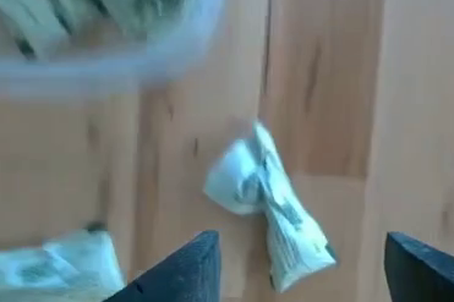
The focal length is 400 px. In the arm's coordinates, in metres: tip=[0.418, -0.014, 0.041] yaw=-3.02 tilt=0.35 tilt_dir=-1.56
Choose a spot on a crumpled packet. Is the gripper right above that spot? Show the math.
Crumpled packet: at (271, 208)
Going straight down, the gripper lands at: (294, 228)
Gap right in the picture ≈ -0.008 m
Gap up in the picture ≈ 0.007 m
Picture right, in the arm's axes = (cos(yaw), sin(yaw)) = (cos(-3.02), sin(-3.02)) = (-0.993, -0.121)
Picture up, in the arm's axes = (-sin(yaw), cos(yaw)) = (0.121, -0.993)
Move = gap right × picture right + gap up × picture up = -0.008 × (-0.993, -0.121) + 0.007 × (0.121, -0.993) = (0.009, -0.006) m
New position = tip + move = (0.418, -0.014) + (0.009, -0.006) = (0.427, -0.020) m
Distance to move = √(0.009² + (-0.006)²) = 0.011 m
Lined up (within 0.02 m)? 0.011 < 0.02, so yes
